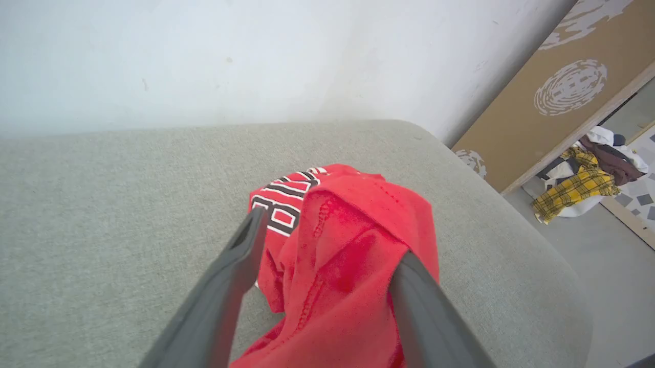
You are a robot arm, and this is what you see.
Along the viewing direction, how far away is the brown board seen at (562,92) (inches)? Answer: I'd say 27.8 in.
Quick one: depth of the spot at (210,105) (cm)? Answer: Maybe 45.0 cm.
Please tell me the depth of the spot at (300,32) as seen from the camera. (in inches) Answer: Roughly 16.7 in from the viewpoint.
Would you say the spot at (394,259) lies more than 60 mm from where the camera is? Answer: Yep
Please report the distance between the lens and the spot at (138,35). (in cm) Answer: 32.5 cm, roughly.
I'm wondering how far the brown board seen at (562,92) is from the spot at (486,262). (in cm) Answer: I'd say 71.2 cm.
